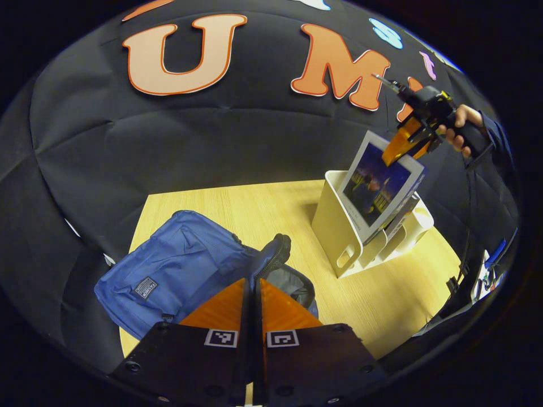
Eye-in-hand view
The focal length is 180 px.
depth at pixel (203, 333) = 6 centimetres
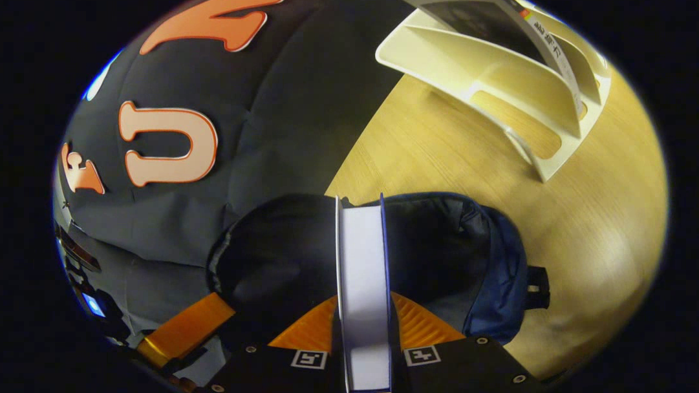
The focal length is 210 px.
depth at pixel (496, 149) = 25 centimetres
